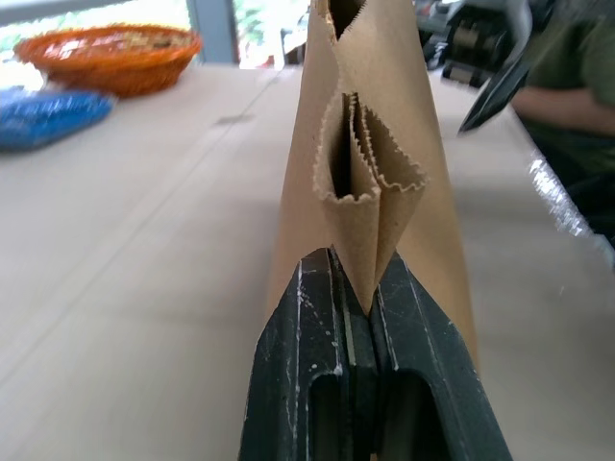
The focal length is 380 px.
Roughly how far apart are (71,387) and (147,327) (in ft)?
0.160

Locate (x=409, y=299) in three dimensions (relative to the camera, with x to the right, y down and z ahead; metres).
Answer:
(0.018, 0.012, 0.066)

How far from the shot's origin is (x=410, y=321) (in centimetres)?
6.2

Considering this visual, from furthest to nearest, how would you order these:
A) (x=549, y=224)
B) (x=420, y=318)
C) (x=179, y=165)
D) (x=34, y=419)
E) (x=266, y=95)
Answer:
(x=266, y=95)
(x=179, y=165)
(x=549, y=224)
(x=34, y=419)
(x=420, y=318)

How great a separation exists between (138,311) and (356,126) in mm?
219

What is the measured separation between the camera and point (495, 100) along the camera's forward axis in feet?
0.771

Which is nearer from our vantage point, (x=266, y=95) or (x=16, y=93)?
(x=16, y=93)

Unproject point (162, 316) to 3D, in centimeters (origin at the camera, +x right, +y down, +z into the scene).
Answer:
(-9.1, 5.4, 23.8)

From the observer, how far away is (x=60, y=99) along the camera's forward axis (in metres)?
0.459

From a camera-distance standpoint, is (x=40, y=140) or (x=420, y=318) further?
(x=40, y=140)

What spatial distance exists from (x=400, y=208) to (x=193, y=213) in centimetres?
29.2

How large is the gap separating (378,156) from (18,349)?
25.1cm

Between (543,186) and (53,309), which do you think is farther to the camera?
(543,186)

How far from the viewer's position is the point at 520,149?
1.492 ft

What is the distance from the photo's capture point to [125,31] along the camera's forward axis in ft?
2.171

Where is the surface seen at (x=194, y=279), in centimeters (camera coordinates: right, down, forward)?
(-7.9, 3.4, 26.5)

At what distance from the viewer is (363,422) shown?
2.38 inches

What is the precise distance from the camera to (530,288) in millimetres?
254

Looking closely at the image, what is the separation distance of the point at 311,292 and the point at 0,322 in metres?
0.262

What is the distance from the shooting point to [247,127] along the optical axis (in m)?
0.479

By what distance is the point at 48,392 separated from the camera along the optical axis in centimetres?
19.8

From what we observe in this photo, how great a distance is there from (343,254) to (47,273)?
285 mm

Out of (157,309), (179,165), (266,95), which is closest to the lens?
(157,309)
